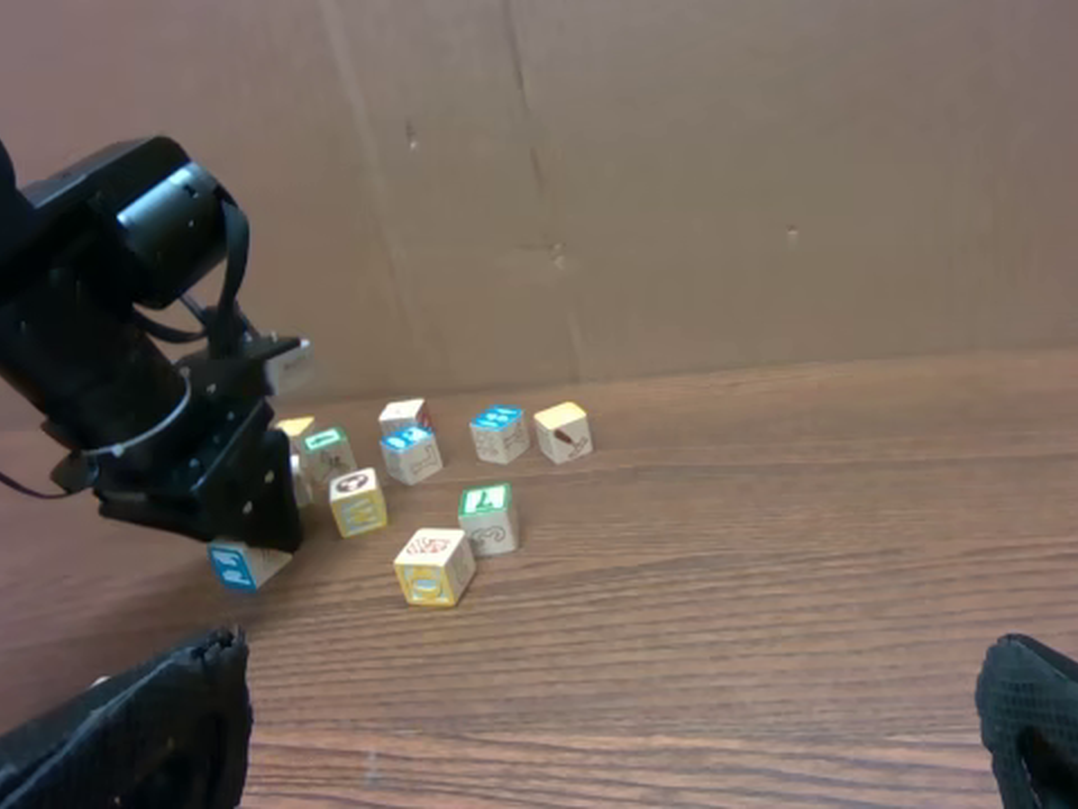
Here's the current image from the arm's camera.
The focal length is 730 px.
camera range to the yellow cube at (x=355, y=495): 471 millimetres
object width the yellow cube at (x=355, y=495): 34 millimetres
